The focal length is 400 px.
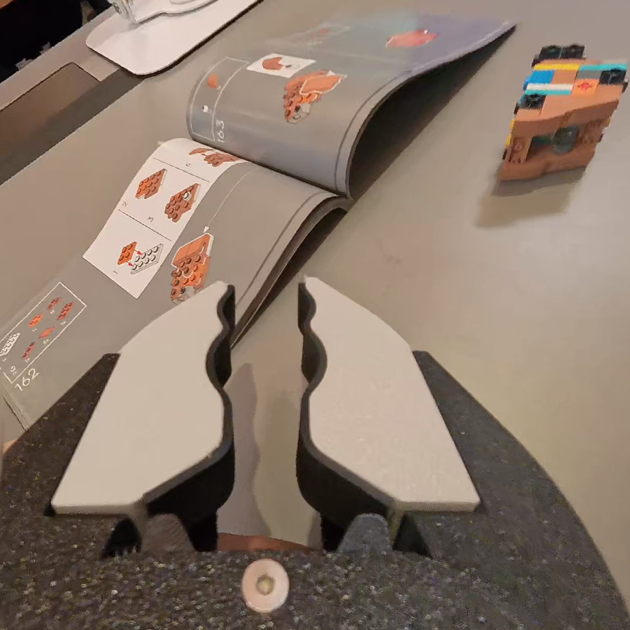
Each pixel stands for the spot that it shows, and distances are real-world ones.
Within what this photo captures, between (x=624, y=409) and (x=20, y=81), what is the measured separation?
0.56m

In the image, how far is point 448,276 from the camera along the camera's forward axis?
7.10 inches

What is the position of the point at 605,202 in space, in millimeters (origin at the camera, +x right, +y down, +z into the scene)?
(120, -47, 184)

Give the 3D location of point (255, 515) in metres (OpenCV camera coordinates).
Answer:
(-0.023, 0.074, 0.146)

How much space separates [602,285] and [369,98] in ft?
0.41

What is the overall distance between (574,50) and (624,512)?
0.18 meters

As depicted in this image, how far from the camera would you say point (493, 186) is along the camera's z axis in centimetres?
19.9

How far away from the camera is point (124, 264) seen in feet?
0.70

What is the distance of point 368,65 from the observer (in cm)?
21.0

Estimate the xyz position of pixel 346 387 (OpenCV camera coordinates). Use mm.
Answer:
(6, 15, 86)

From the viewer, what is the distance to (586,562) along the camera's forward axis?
0.06 meters

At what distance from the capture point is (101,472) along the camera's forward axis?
0.06 meters

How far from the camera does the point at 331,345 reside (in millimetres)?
97

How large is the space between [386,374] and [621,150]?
18.1 centimetres

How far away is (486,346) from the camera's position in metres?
0.16

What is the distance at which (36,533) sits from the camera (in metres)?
0.06
